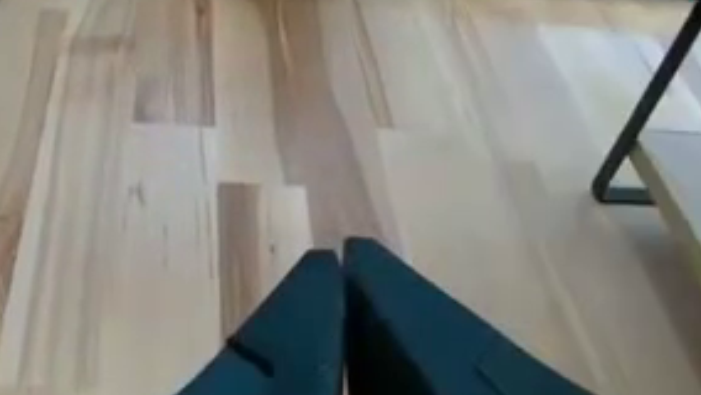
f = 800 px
viewer distance to the spot at pixel [608, 238] (centimeters): 42.7
measured depth of the spot at pixel [610, 72] (centimeters): 54.0
measured depth of the spot at pixel [638, 292] (centimeters): 40.5
